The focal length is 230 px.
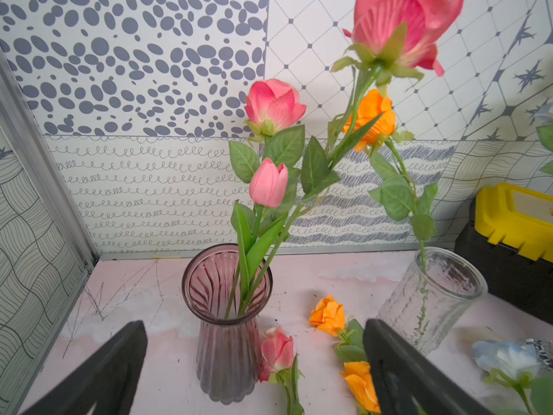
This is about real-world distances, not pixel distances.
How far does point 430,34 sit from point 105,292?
1.921ft

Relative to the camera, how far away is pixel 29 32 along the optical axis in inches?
11.24

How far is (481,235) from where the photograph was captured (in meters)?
0.50

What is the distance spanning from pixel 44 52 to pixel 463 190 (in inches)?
33.51

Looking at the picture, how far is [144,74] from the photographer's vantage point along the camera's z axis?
34.1 centimetres

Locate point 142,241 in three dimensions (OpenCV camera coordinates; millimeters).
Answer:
(-321, 76, 528)

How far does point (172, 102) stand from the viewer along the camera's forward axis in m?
0.37

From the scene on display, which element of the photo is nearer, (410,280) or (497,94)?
(410,280)

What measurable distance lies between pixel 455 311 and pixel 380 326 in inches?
11.60

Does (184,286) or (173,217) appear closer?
(184,286)

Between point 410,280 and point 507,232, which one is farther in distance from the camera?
point 507,232

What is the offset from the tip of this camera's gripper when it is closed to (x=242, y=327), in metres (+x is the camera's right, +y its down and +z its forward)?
(-0.030, 0.076, 0.163)

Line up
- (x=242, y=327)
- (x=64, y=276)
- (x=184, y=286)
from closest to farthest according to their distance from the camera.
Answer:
(x=184, y=286)
(x=242, y=327)
(x=64, y=276)

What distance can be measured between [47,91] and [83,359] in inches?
15.89

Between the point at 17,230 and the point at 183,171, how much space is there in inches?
11.07

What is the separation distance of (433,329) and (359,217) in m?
0.29

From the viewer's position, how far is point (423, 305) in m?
0.33

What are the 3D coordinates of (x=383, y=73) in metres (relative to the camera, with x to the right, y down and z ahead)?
(0.084, -0.101, 0.193)

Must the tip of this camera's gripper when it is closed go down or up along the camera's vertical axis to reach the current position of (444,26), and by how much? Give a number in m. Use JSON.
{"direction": "up", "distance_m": 0.164}

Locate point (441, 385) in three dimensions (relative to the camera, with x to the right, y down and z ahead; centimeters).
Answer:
(4.4, 4.4, 6.8)

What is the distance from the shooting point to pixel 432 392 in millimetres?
67

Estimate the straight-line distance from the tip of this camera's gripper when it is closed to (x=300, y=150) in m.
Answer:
0.20

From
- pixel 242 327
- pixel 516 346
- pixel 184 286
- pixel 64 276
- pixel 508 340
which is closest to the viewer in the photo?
pixel 184 286

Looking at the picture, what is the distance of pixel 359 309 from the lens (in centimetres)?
48.8

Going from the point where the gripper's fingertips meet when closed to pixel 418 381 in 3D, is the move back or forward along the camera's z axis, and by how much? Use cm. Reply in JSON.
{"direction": "back", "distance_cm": 2.4}

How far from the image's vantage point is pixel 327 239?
2.041 feet

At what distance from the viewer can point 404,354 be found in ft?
0.26
